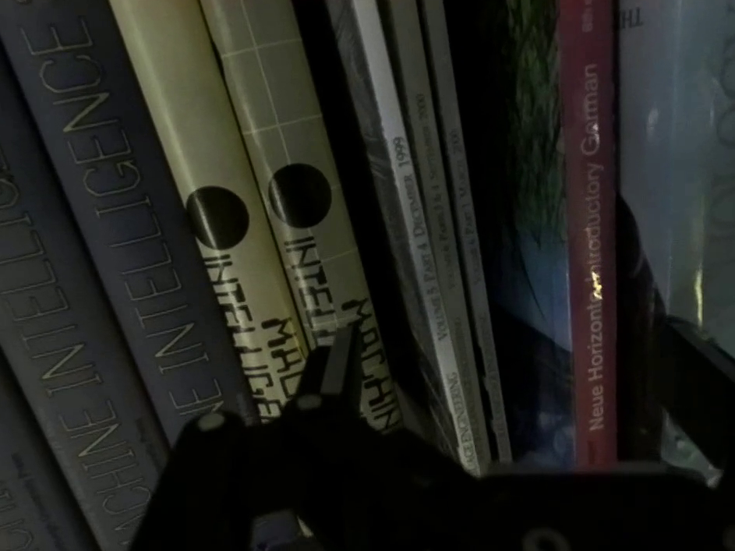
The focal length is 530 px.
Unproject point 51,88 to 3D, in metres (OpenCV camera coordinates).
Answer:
(-0.100, -0.060, 0.178)

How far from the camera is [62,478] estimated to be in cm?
22.0

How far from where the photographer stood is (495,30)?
17.7 centimetres

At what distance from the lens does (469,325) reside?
21.1cm

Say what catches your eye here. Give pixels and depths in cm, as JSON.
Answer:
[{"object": "red-spined German book", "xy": [592, 230], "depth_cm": 16.4}, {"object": "thin white book", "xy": [397, 147], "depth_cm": 14.6}, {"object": "pale blue book", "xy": [722, 136], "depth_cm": 14.2}]

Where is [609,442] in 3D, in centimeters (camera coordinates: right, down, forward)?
(8.8, 6.1, 19.0)

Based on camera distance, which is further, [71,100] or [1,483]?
[1,483]

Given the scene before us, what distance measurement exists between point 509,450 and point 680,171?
136mm

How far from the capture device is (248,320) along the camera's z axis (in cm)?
20.9

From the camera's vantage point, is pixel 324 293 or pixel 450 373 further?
pixel 324 293

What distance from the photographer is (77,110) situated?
0.592 feet

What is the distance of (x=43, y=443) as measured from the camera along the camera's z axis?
21.4cm

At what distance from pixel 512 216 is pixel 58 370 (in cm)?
17.7

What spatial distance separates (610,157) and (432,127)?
0.06m

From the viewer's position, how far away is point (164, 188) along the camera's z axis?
193 mm

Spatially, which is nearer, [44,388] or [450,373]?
[450,373]

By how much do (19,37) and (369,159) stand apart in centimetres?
11.7

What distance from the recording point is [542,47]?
154mm
